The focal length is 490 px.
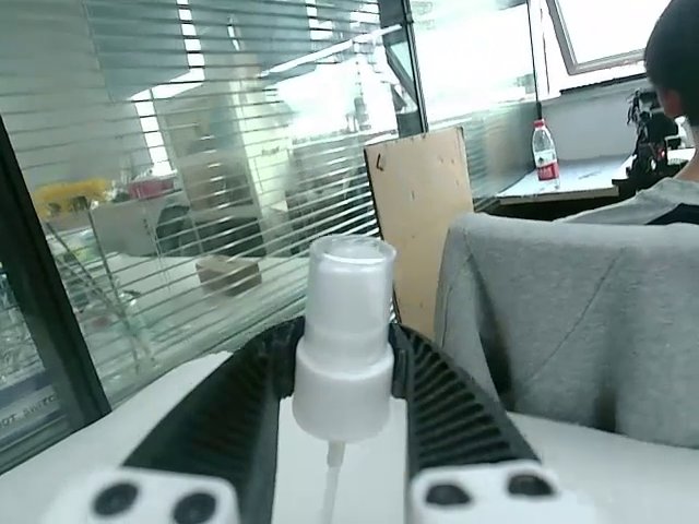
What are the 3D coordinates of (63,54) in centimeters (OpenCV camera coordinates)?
(-42.1, -29.7, 69.9)

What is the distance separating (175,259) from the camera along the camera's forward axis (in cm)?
85.3

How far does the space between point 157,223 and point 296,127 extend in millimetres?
394

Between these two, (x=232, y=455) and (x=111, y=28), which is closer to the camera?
(x=232, y=455)

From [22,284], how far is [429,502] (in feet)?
2.468

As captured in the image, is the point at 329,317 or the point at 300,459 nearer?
the point at 329,317

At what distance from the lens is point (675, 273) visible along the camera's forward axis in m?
0.415

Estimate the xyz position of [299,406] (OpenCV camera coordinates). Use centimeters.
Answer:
(-1.5, 3.7, 12.6)

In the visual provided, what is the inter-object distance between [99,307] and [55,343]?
0.083m

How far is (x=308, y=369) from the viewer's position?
0.121 meters

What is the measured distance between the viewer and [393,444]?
0.521 m

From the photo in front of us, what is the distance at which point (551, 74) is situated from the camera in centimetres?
230.3

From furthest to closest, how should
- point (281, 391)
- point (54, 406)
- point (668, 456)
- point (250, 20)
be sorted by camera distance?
point (250, 20) → point (54, 406) → point (668, 456) → point (281, 391)

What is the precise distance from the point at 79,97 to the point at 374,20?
82.3cm

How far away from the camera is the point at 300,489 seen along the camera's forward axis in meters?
0.481

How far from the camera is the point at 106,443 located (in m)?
0.583

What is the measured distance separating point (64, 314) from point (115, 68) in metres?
0.379

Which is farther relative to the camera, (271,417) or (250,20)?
(250,20)

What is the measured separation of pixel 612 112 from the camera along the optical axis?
2.239m

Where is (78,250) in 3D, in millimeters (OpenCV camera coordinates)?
(-417, -18, 732)

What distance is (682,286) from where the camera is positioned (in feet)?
1.359

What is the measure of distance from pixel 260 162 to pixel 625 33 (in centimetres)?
191.0

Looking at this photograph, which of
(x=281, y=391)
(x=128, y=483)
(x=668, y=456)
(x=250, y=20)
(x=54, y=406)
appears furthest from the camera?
(x=250, y=20)
